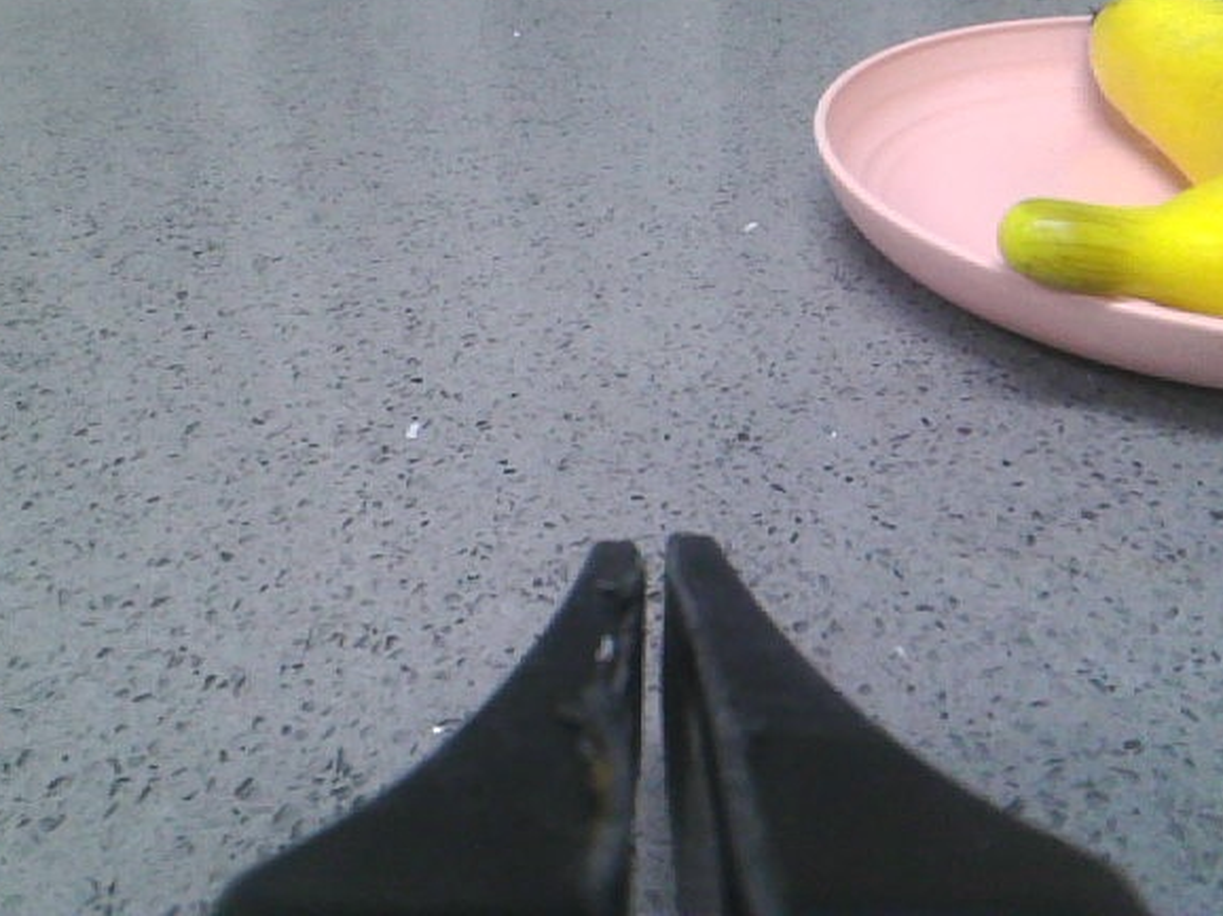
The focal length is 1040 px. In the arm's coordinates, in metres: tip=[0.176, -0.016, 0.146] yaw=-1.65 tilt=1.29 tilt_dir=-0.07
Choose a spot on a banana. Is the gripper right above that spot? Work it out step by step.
Banana: at (1221, 187)
Where the gripper would land: (632, 857)
Error right in the image ≈ 0.113 m
Error up in the image ≈ 0.115 m
Image right, in the arm's axes = (cos(yaw), sin(yaw)) = (cos(-1.65), sin(-1.65)) = (-0.079, -0.997)
Image up, in the arm's axes = (-sin(yaw), cos(yaw)) = (0.997, -0.079)
Move = error right · image right + error up · image up = 0.113 · (-0.079, -0.997) + 0.115 · (0.997, -0.079) = (0.106, -0.122) m
New position = tip + move = (0.176, -0.016) + (0.106, -0.122) = (0.282, -0.138) m
Length of the move = √(0.106² + (-0.122)²) = 0.162 m
Lined up (within 0.02 m)? 0.162 ≥ 0.02, so no
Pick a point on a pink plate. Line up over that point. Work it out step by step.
Pink plate: at (944, 136)
Where the gripper would land: (632, 857)
Error right in the image ≈ 0.093 m
Error up in the image ≈ 0.230 m
Image right, in the arm's axes = (cos(yaw), sin(yaw)) = (cos(-1.65), sin(-1.65)) = (-0.079, -0.997)
Image up, in the arm's axes = (-sin(yaw), cos(yaw)) = (0.997, -0.079)
Move = error right · image right + error up · image up = 0.093 · (-0.079, -0.997) + 0.230 · (0.997, -0.079) = (0.222, -0.111) m
New position = tip + move = (0.176, -0.016) + (0.222, -0.111) = (0.398, -0.127) m
Length of the move = √(0.222² + (-0.111)²) = 0.248 m
Lined up before moving (within 0.02 m)? 0.248 ≥ 0.02, so no
